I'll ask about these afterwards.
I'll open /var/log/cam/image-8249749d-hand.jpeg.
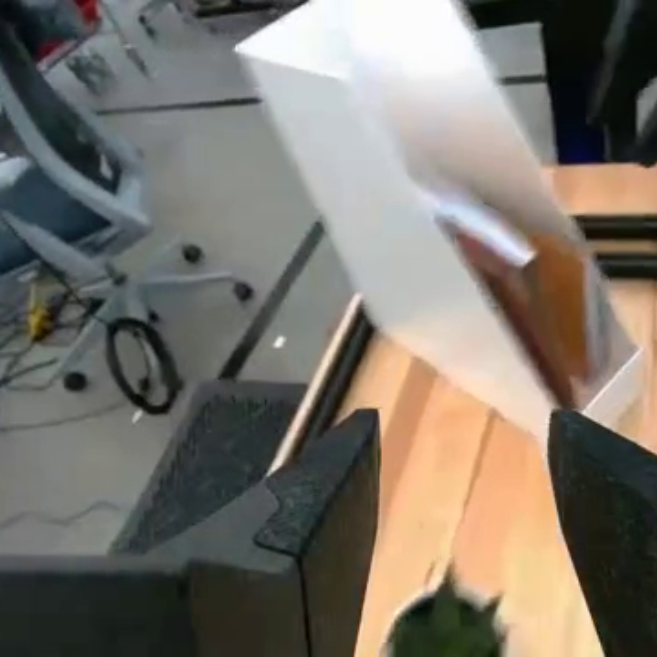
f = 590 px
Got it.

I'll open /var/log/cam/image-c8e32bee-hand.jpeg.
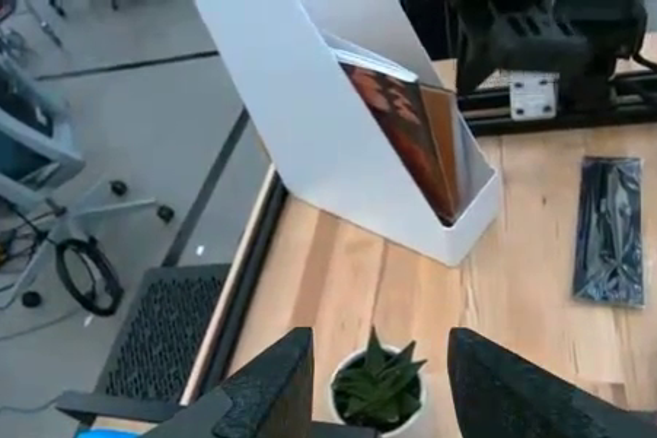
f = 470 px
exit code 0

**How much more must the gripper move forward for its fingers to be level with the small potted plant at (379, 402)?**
About 18.7 cm

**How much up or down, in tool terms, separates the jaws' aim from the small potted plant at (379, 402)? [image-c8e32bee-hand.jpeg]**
15.0 cm down

